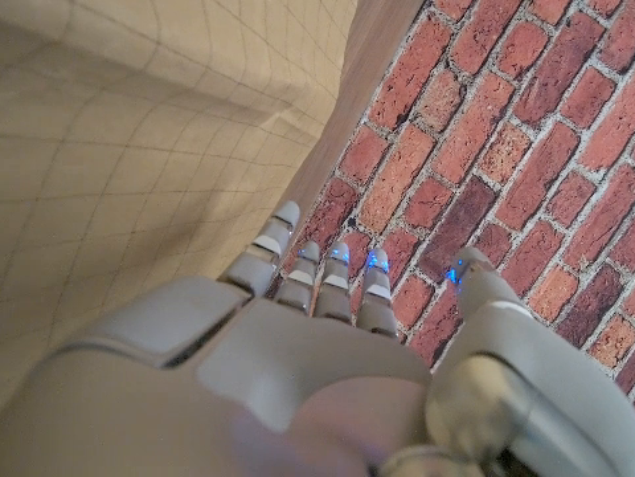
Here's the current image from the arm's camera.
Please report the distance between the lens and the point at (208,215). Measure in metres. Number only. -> 0.235
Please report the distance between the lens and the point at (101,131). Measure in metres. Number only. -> 0.136
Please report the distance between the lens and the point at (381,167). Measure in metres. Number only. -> 0.516
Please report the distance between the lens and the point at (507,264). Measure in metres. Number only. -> 0.475
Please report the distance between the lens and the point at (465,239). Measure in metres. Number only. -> 0.488
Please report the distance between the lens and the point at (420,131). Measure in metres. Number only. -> 0.495
